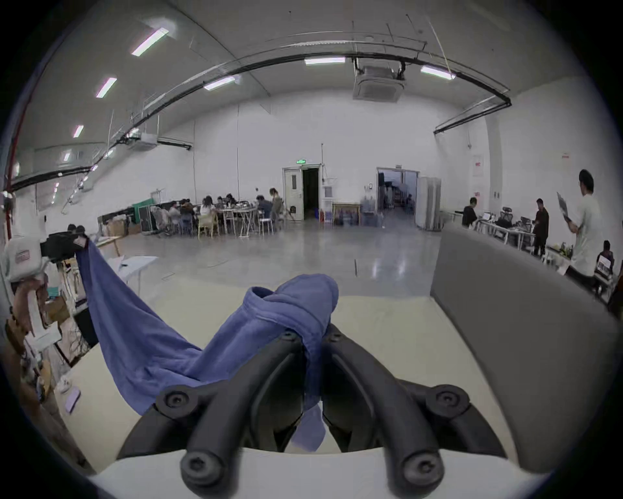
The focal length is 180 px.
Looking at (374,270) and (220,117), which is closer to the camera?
(374,270)

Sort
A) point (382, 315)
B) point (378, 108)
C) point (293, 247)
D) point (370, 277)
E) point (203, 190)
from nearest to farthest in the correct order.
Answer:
point (382, 315)
point (370, 277)
point (293, 247)
point (378, 108)
point (203, 190)

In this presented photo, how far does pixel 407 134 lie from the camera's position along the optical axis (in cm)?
562.2

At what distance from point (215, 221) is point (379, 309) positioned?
17.722 ft

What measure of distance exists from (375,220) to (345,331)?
5.776 m

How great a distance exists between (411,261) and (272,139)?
6.583 meters

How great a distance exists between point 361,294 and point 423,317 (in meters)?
1.229

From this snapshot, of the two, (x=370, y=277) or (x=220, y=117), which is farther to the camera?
(x=220, y=117)

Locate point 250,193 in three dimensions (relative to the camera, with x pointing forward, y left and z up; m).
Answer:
(7.177, 2.528, 2.340)

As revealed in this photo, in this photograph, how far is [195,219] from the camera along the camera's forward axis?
520.4 cm

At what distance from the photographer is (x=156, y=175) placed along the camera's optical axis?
7.326 m

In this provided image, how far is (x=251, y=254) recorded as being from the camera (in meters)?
3.561

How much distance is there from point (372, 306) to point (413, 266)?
2331 mm

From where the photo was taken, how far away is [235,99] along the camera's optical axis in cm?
553.5

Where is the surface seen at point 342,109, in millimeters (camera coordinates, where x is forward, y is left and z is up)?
(5666, -1176, 5337)

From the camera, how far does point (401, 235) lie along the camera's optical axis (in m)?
5.103

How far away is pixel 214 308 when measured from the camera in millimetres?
1008

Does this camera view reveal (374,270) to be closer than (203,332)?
No

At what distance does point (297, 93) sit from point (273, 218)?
5.312 meters

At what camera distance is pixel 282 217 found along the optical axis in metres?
6.510

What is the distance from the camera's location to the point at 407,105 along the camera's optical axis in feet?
16.911

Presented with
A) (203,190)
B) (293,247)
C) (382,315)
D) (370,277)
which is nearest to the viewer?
(382,315)

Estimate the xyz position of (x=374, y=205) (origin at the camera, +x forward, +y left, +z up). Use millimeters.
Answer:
(6328, -2309, 1610)
